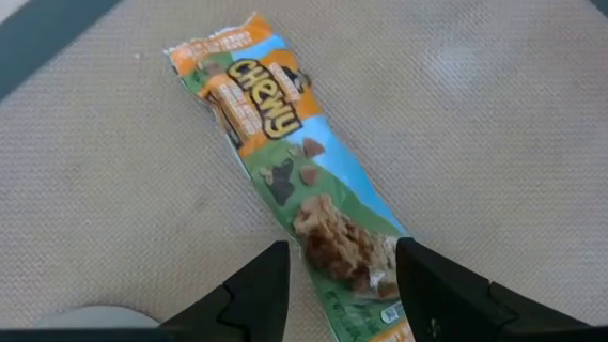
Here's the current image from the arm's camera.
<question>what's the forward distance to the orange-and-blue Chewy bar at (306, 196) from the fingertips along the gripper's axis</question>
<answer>1.1 centimeters in the pointing direction.</answer>
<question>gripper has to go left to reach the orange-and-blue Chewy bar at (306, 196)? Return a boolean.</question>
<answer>True</answer>
